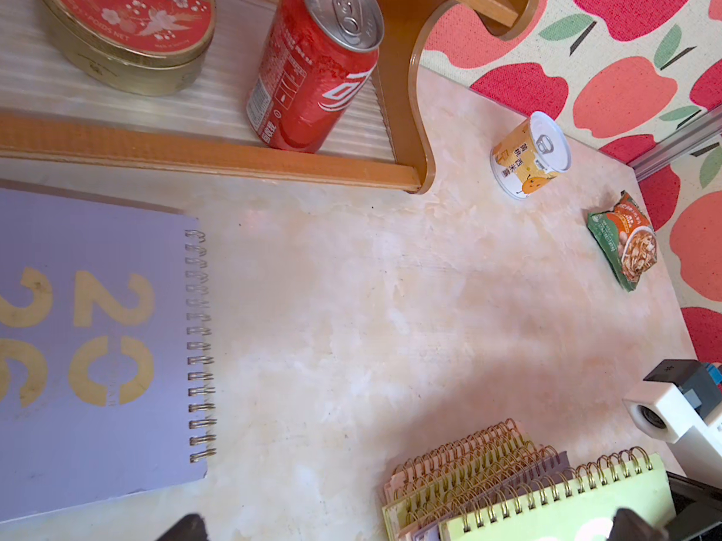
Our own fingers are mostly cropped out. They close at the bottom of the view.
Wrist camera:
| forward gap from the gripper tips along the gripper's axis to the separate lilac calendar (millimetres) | 94 |
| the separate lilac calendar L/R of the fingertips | left |
